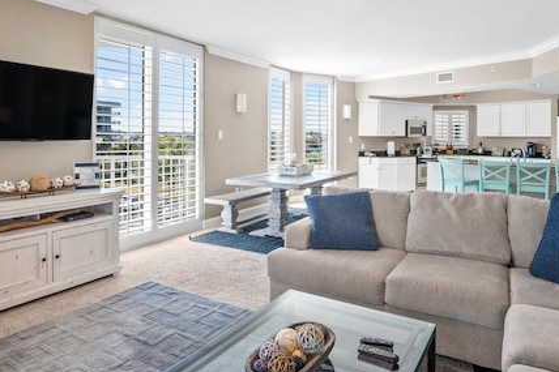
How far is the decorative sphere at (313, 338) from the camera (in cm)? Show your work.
Edges: (310, 322), (310, 354)
True size ~ 12.2 cm
Size in the image = 354 - 322 = 32 px
Focal length ~ 380 px
Depth = focal length * true size / size in the image = 380 * 12.2 / 32 = 144.9 cm
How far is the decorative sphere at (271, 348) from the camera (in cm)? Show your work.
Edges: (258, 356), (279, 343)
True size ~ 8.7 cm
Size in the image = sqrt((279 - 258)**2 + (356 - 343)**2) = 25 px
Depth = focal length * true size / size in the image = 380 * 8.7 / 25 = 132.2 cm
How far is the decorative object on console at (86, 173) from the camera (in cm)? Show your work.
Edges: (86, 162), (86, 188)
True size ~ 24.2 cm
Size in the image = 188 - 162 = 26 px
Depth = focal length * true size / size in the image = 380 * 24.2 / 26 = 353.7 cm
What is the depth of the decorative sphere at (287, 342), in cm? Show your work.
Edges: (287, 327), (287, 352)
True size ~ 9.4 cm
Size in the image = 352 - 327 = 25 px
Depth = focal length * true size / size in the image = 380 * 9.4 / 25 = 142.9 cm
